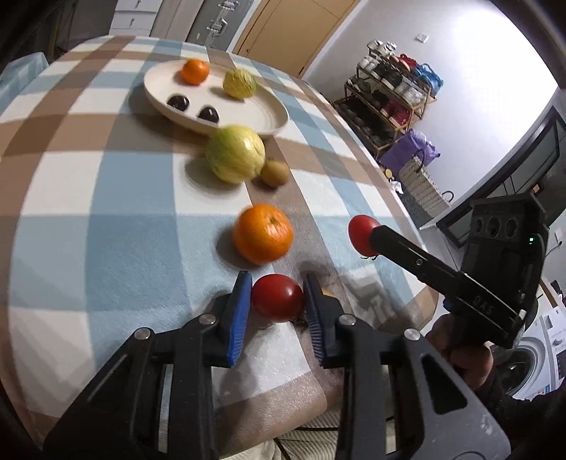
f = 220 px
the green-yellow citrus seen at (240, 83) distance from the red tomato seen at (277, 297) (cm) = 28.0
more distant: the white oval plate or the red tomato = white oval plate
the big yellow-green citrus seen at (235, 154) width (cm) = 4.8
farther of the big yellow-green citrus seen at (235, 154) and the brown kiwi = brown kiwi
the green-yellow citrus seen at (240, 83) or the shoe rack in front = green-yellow citrus
